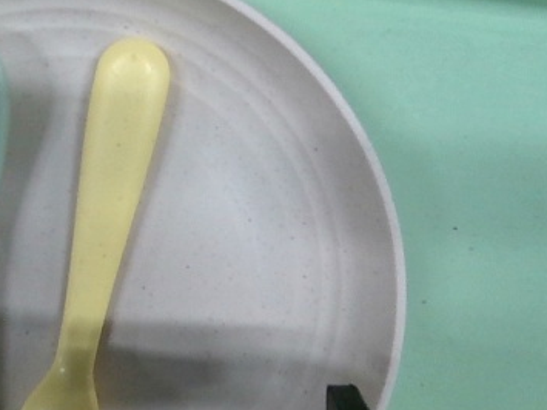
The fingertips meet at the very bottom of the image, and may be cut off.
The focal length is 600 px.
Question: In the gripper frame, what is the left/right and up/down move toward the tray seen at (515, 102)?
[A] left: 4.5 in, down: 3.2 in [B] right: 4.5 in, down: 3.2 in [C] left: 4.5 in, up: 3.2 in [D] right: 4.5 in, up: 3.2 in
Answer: D

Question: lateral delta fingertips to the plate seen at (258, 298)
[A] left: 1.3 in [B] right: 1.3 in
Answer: B

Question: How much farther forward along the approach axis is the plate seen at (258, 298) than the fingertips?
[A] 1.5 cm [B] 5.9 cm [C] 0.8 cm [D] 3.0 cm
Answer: D

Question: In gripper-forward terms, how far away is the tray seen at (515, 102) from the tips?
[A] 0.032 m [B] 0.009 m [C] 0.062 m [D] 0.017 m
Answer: A

